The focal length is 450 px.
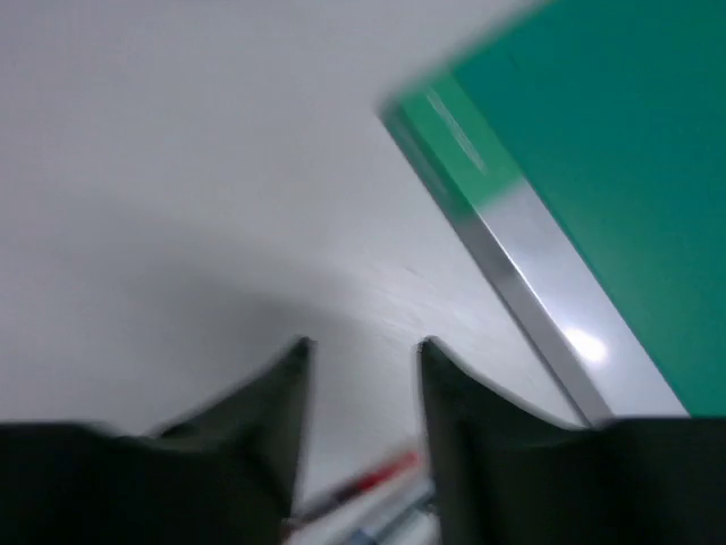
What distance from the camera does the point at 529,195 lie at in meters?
0.246

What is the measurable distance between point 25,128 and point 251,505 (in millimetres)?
275

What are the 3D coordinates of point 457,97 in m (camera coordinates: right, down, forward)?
(0.051, -0.101, 0.252)

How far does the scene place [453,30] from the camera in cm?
26.8

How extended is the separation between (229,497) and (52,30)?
299 mm

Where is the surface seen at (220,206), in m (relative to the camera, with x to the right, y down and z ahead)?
(-0.084, -0.040, 0.254)

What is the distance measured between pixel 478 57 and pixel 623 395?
8.24 inches

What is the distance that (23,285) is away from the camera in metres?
0.245

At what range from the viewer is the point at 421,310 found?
262 mm

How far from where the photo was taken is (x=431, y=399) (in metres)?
0.104

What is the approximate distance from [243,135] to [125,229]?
0.280 feet

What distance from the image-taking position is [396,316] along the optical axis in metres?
0.261

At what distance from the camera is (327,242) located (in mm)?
259

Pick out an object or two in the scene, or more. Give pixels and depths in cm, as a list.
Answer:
- green folder (590,159): 26.1 cm
- red pen (374,483): 25.7 cm

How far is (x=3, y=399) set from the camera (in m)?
0.243
